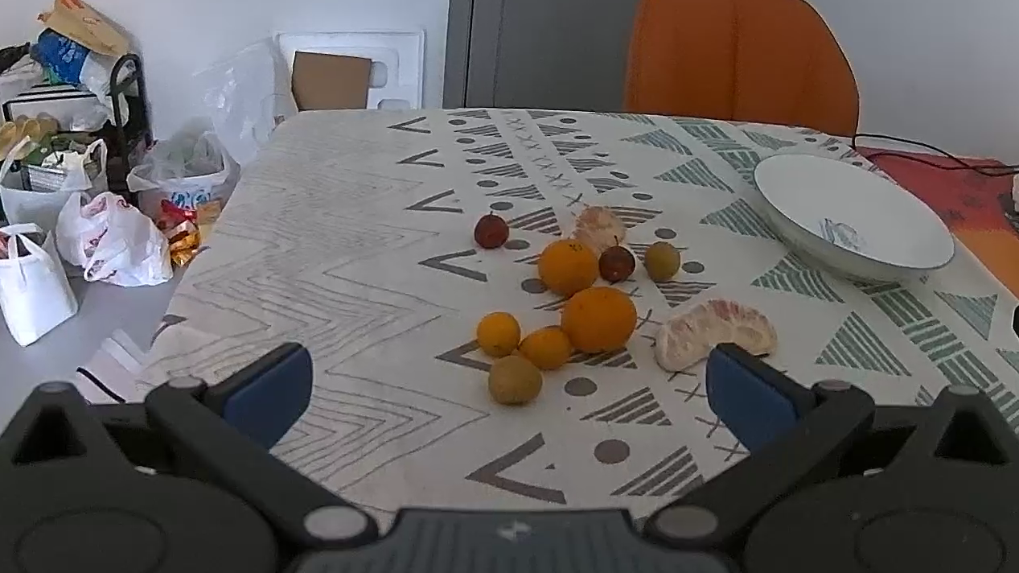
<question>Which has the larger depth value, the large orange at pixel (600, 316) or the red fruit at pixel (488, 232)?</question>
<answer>The red fruit, it's more distant.</answer>
